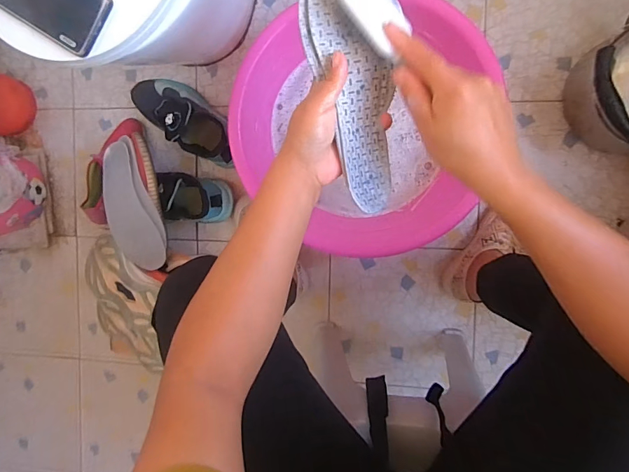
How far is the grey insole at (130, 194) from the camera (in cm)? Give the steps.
Opposite edges: (122, 135), (149, 271)
True size across the line of sight ~ 27.1 cm
Size in the image = sqrt((149 - 122)**2 + (271 - 135)**2) = 139 px
Focal length ~ 390 px
Depth = focal length * true size / size in the image = 390 * 27.1 / 139 = 76.0 cm
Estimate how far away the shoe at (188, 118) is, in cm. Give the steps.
Opposite edges: (145, 80), (232, 167)
True size across the line of sight ~ 25.5 cm
Size in the image = sqrt((232 - 145)**2 + (167 - 80)**2) = 123 px
Depth = focal length * true size / size in the image = 390 * 25.5 / 123 = 80.9 cm
